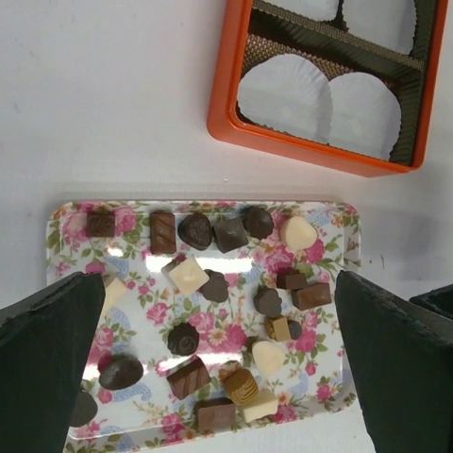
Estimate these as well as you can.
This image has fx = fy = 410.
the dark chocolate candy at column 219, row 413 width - 3.5 centimetres
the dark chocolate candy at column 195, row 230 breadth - 2.9 centimetres
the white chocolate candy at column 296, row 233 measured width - 3.4 centimetres
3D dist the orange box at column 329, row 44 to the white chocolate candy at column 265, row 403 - 33.9 centimetres
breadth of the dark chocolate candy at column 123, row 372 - 3.4 centimetres
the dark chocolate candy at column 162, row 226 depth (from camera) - 34.7 centimetres
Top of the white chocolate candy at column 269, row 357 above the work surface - 1.9 centimetres
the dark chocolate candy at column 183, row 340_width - 2.7 centimetres
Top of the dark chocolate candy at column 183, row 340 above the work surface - 1.5 centimetres
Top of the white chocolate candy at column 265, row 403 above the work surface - 2.1 centimetres
